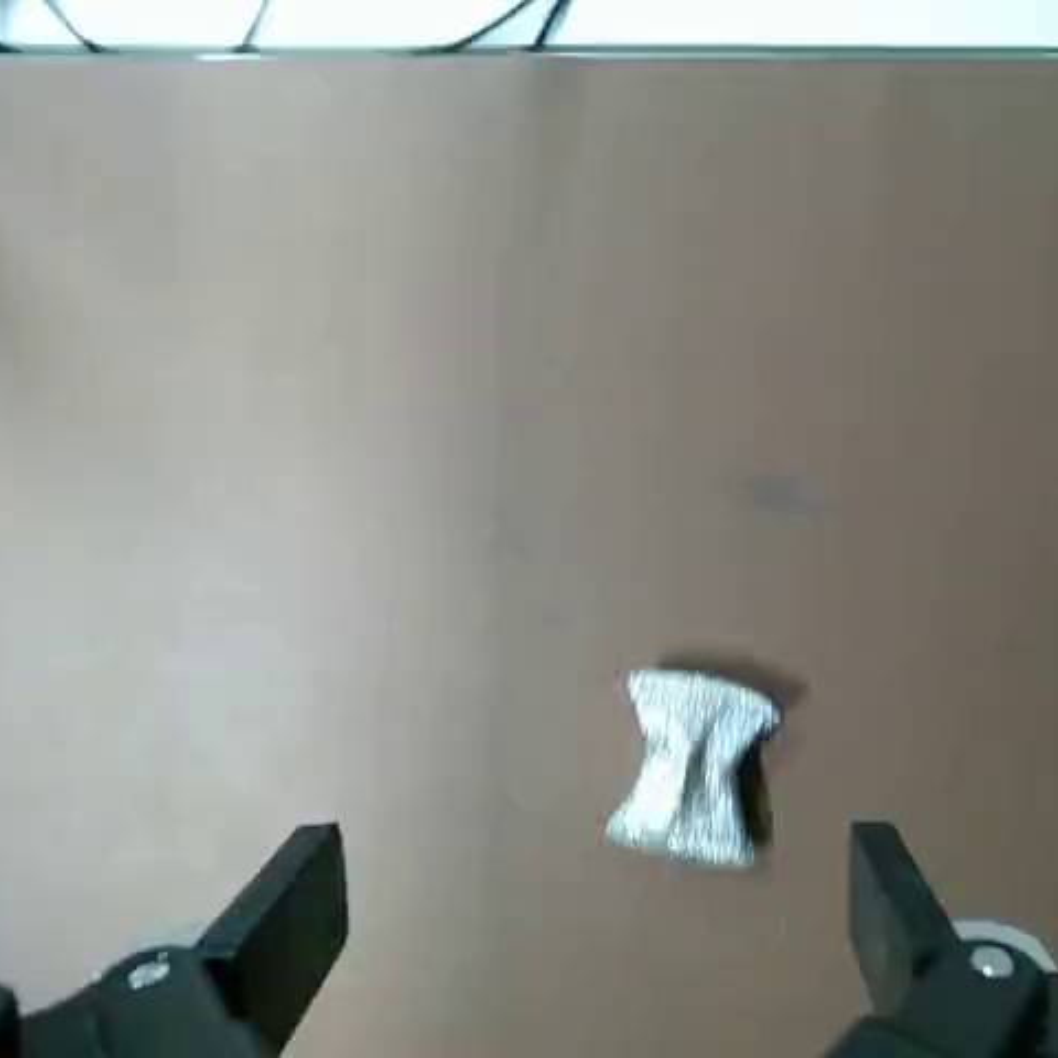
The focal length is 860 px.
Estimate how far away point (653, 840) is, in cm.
53.7
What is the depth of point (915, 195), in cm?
49.1
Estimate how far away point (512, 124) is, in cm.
50.9
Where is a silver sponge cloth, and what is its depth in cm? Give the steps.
Pixel: (699, 717)
Endpoints: (673, 855), (707, 675)
Span in pixels = √((707 - 673)² + (855 - 675)²) = 183 px
Actual span ≈ 11.6 cm
Depth = focal length · actual span / span in pixels = 860 · 11.6 / 183 = 54.5 cm
